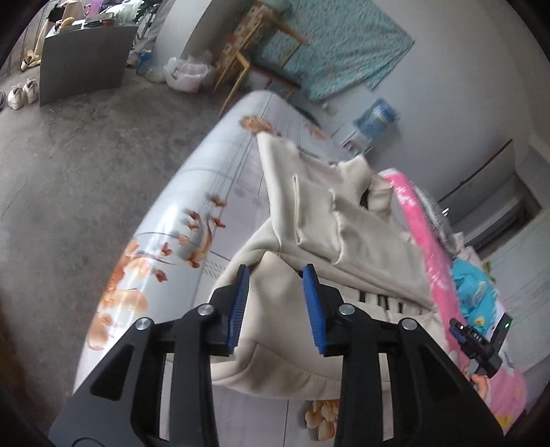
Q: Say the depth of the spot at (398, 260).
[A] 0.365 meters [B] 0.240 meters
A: A
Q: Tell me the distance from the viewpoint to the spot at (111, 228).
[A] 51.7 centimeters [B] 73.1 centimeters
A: A
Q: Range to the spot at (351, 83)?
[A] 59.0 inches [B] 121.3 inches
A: A
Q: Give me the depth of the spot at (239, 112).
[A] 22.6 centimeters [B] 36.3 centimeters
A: B
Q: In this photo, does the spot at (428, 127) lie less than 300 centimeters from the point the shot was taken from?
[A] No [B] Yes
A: B
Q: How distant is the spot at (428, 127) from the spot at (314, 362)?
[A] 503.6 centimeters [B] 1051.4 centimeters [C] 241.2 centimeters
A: C
